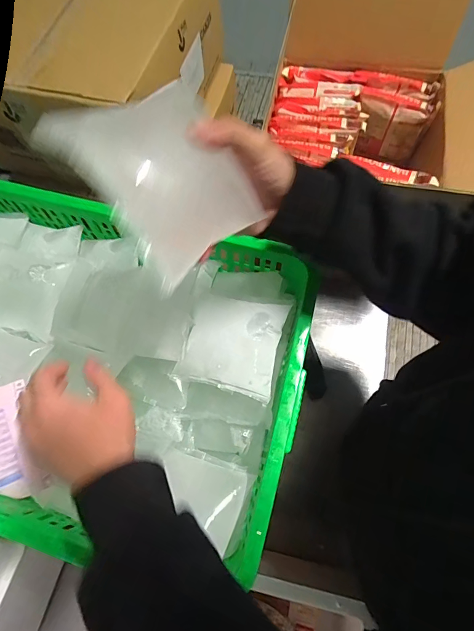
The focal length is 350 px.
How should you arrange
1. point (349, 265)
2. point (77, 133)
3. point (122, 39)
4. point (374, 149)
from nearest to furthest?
1. point (77, 133)
2. point (349, 265)
3. point (122, 39)
4. point (374, 149)

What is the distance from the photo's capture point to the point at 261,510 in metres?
0.359

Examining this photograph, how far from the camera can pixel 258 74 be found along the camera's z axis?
83.94 inches

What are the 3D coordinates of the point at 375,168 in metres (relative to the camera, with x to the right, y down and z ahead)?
(0.270, -0.287, 0.678)

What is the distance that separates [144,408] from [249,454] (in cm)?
15.6

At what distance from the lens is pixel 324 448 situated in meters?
0.692

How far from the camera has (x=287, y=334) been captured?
1.717 ft

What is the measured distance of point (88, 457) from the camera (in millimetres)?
280

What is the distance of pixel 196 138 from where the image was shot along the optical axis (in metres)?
0.247

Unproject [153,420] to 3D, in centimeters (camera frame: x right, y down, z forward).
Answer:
(-11.3, 14.3, 47.3)

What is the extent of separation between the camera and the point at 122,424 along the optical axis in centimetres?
30.7

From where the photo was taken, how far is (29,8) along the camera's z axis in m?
0.622

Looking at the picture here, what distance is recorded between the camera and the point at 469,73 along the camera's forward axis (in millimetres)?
723

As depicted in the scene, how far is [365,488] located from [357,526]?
66mm

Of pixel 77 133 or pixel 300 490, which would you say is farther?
pixel 300 490

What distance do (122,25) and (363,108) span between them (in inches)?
19.17

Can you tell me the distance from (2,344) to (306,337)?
389 millimetres

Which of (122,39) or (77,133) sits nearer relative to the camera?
(77,133)

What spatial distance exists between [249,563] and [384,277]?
0.309 metres

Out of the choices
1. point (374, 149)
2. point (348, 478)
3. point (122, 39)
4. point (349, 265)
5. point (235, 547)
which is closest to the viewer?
point (349, 265)

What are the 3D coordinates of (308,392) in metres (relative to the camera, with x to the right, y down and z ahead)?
(0.148, 0.160, 0.718)

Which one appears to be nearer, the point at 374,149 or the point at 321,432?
the point at 321,432

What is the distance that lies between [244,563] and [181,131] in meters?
0.385
